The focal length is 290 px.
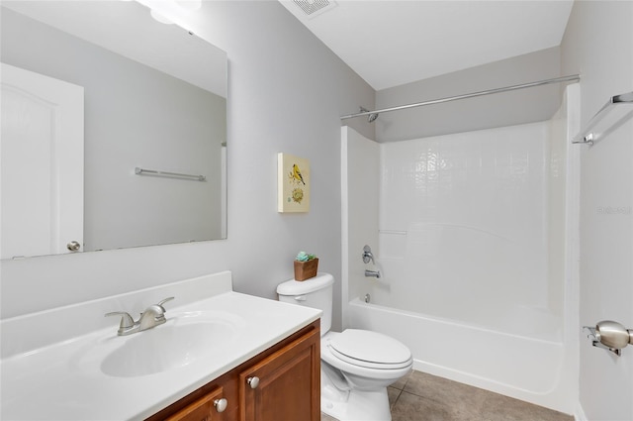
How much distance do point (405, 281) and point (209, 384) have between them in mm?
2359

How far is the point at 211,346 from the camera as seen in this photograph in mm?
974

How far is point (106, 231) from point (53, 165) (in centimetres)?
24

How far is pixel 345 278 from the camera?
235 centimetres

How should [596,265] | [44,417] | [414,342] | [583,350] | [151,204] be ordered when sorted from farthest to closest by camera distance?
[414,342] > [583,350] > [596,265] > [151,204] > [44,417]

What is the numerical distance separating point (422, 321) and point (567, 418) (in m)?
0.87

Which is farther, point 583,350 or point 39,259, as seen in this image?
point 583,350

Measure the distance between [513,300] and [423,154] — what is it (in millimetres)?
1449

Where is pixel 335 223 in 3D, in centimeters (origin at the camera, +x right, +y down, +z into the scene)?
(15, 10, 229)

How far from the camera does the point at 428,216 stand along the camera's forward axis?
272 cm

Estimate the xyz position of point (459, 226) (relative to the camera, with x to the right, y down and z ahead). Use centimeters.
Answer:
(128, 14, 258)

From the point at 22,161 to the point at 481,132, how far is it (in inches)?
113

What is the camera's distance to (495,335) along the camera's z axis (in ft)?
6.02

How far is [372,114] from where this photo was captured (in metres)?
2.37

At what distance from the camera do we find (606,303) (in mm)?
1161

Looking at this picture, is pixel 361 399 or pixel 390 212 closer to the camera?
pixel 361 399

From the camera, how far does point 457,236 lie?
8.50 ft

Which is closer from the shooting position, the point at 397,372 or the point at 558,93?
the point at 397,372

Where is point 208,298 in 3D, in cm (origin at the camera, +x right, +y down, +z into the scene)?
(-47, 38, 126)

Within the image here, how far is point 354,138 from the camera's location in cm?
250

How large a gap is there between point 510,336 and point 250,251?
5.50 feet

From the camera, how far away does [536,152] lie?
228 centimetres

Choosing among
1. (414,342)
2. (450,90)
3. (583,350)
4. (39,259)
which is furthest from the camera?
(450,90)
